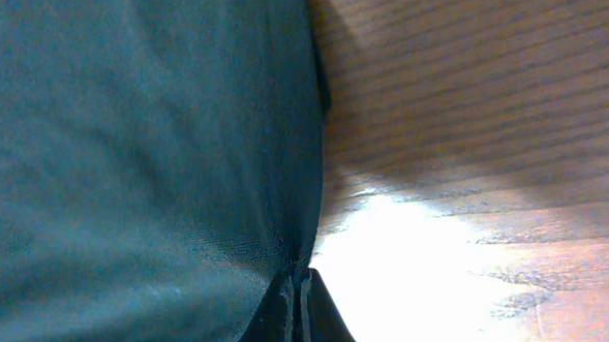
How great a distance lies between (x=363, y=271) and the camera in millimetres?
137

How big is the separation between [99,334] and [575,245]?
228mm

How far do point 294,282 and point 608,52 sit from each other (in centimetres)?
11.3

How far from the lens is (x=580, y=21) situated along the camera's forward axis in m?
0.101

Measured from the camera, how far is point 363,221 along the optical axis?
0.435 feet

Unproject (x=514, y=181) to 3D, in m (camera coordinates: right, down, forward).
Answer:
(0.071, 0.004, 0.114)

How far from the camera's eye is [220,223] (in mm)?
151

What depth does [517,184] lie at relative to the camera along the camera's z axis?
0.114m

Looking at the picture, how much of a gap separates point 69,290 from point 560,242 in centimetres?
23.1

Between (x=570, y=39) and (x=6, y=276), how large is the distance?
284mm

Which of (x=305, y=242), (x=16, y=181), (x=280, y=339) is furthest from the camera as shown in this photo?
(x=16, y=181)

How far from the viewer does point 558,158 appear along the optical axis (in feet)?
0.358

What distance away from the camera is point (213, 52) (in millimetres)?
131

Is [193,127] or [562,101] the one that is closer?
[562,101]

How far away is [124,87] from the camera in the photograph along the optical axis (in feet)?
0.480

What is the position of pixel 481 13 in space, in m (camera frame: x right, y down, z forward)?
(0.056, -0.050, 0.108)

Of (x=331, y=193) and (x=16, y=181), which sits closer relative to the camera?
(x=331, y=193)

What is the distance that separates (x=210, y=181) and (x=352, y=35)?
0.083 meters

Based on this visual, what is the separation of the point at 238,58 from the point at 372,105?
0.055 metres

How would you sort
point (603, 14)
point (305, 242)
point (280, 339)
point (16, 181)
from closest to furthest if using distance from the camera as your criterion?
point (280, 339), point (603, 14), point (305, 242), point (16, 181)

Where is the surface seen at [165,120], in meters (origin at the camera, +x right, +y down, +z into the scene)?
(-0.060, -0.022, 0.145)

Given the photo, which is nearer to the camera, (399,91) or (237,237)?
(399,91)

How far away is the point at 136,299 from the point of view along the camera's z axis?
172 millimetres
